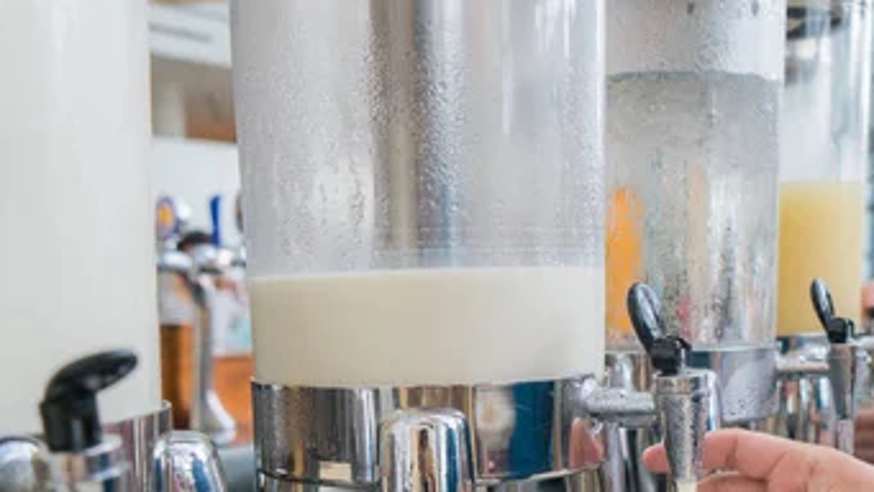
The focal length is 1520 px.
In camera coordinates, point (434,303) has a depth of 676 mm.
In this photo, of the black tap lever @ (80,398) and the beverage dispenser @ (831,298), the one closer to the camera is the black tap lever.
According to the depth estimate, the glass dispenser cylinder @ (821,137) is 1143 mm from the camera.
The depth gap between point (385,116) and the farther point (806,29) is 403 mm.
